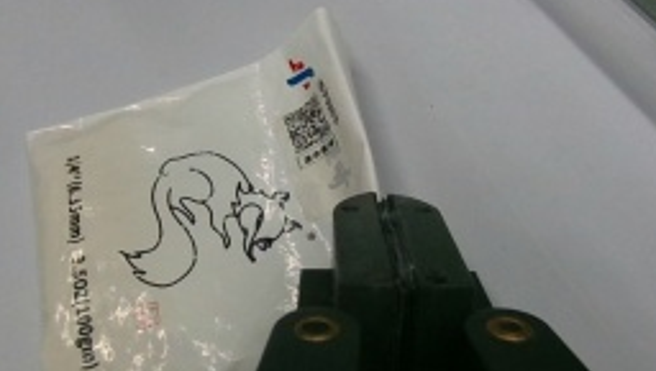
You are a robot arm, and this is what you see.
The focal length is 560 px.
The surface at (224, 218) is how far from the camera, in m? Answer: 0.129 m, roughly.
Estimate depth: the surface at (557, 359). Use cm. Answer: The surface at (557, 359) sits about 6.3 cm away.
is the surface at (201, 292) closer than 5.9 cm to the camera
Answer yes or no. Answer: No.
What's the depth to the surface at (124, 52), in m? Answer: 0.159 m, roughly.
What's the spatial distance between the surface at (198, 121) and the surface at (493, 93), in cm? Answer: Roughly 7.5 cm in a straight line.
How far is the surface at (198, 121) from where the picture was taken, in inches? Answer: Looks like 5.7 in.
